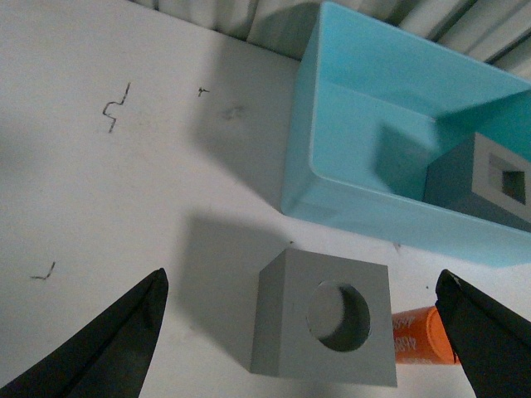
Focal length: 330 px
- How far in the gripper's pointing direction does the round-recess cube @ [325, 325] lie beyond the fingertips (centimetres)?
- about 8.9 centimetres
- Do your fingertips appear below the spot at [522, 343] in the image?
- no
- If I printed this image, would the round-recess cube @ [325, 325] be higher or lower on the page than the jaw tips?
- lower
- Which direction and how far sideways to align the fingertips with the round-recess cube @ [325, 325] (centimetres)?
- right 3.6 centimetres
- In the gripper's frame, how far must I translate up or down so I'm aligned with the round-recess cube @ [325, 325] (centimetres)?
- down 13.1 centimetres
